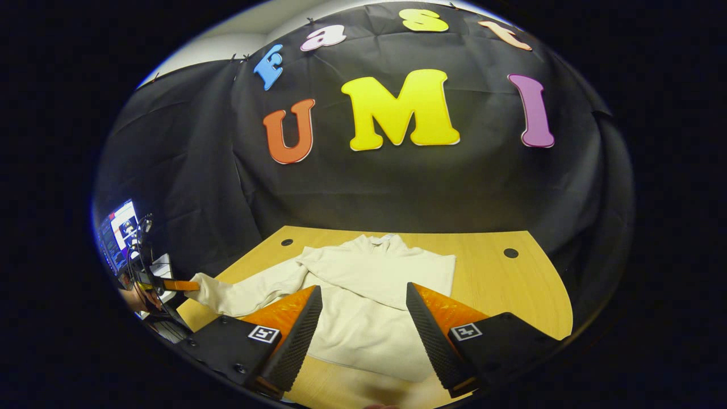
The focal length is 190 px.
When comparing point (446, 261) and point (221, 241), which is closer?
point (446, 261)

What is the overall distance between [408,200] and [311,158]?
448mm

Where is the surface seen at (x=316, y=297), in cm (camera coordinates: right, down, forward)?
(-4.0, 8.3, 13.3)

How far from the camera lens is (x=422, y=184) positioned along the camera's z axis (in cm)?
62.7

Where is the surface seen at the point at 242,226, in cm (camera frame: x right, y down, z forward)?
(-75.8, 12.2, 96.3)

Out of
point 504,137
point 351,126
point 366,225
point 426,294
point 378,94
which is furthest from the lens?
point 366,225

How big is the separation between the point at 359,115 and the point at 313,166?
31.2cm

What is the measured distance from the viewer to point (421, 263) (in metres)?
0.533

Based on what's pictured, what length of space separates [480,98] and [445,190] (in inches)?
15.98

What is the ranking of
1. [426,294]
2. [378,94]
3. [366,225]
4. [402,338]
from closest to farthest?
1. [426,294]
2. [402,338]
3. [378,94]
4. [366,225]

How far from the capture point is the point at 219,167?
0.794 metres

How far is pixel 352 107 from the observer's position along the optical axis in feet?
1.910

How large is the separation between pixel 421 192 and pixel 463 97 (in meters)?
0.426

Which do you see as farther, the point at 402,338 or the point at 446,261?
the point at 446,261

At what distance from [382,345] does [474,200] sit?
592mm

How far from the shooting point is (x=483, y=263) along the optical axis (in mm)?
468

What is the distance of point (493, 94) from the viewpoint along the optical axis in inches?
14.89

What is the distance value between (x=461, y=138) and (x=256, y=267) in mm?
896

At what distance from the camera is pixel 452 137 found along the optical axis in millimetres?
511

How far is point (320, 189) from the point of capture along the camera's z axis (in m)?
0.783

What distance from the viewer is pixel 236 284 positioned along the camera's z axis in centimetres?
46.8

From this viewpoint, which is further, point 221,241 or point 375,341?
point 221,241

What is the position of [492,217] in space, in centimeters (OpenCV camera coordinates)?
(49.6, 3.8, 58.2)
